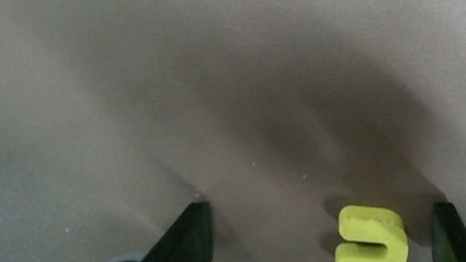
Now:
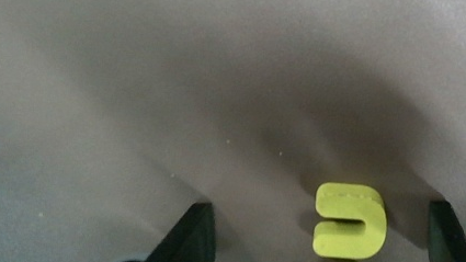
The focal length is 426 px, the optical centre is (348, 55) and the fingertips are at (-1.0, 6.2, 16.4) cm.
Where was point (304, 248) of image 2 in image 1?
out of view
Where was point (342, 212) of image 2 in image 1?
[365, 236]
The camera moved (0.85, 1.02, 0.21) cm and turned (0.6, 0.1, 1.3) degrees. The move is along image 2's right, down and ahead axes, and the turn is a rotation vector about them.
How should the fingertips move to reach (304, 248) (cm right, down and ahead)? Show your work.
Match in image 1: out of view, so can't triangulate
Estimated depth ~ 15.0 cm
Right of the camera = (x - centre x) * depth / focal length = (304 - 348) * 15.0 / 426 = -1.5 cm
Down from the camera = (y - centre y) * depth / focal length = (248 - 55) * 15.0 / 426 = 6.8 cm
From the fingertips = (right, down, depth) - fingertips = (-1.5, 6.8, 15.0) - (-1.0, 6.2, 16.4) = (-0.5, 0.6, -1.4) cm
Is that point where the fingertips would close? yes
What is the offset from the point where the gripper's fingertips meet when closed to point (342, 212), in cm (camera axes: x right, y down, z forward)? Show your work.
Match in image 1: (365, 236)
Lens distortion: small
Without the rotation = (365, 236) rotated by (-0.6, -0.1, -1.3) degrees = (369, 241)
Parallax in y = 241 - 212 = 29 px
Pixels from centre = 241 - 55 = 186 px
Depth = (focal length * move down - pixels from centre * move ahead) / parallax = (426 * 1.02 - 186 * 0.21) / 29 = (434.52 - 39.06) / 29 = 395.46 / 29 = 13.6 cm
Right of the camera = (x - centre x) * depth / focal length = (342 - 348) * 13.6 / 426 = -0.2 cm
Down from the camera = (y - centre y) * depth / focal length = (212 - 55) * 13.6 / 426 = 5.0 cm
From the fingertips = (right, down, depth) - fingertips = (-0.2, 5.0, 13.6) - (-1.0, 6.2, 16.4) = (0.8, -1.2, -2.8) cm
Is that point where the fingertips would close? maybe
